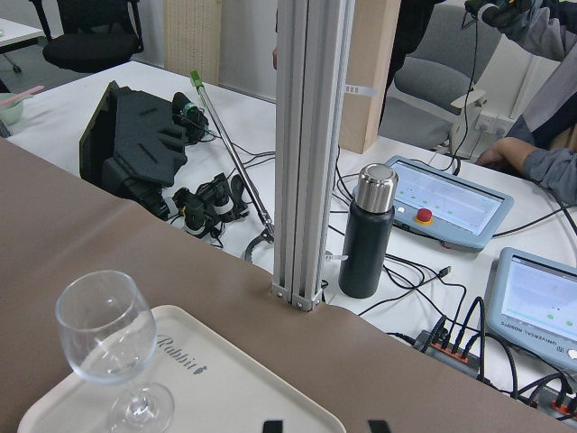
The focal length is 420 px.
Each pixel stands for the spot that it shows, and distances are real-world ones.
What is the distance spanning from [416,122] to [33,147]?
161.1 centimetres

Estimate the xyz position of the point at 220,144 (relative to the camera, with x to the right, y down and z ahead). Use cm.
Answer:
(-18.7, -19.0, 112.7)

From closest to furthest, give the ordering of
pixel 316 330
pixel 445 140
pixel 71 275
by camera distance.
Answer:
pixel 316 330 → pixel 71 275 → pixel 445 140

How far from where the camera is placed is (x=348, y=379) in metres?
0.50

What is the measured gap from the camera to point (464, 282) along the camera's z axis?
76.8 cm

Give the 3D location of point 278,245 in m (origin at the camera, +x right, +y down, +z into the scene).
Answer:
(-0.015, 0.039, 0.537)

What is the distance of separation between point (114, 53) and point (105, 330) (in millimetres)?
2639

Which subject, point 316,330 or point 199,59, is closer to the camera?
point 316,330

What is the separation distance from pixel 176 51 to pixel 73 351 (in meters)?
2.59

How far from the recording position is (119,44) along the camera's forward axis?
8.610 feet

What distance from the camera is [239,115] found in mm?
1269

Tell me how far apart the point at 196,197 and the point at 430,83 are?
5.482 feet

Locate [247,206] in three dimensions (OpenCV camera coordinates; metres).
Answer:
(-0.089, -0.019, 0.882)

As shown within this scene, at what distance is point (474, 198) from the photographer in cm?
91.7

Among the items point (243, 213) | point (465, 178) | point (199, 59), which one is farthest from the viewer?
point (199, 59)

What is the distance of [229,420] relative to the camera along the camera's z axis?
46.0 cm

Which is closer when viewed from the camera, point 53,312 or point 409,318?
point 53,312

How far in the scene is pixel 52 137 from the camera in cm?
112.2

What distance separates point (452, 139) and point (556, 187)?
957 millimetres

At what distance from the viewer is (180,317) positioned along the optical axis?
22.05 inches

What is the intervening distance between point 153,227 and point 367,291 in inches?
14.95

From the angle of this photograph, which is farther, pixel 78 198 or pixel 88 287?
pixel 78 198

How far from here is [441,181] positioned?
0.97 m
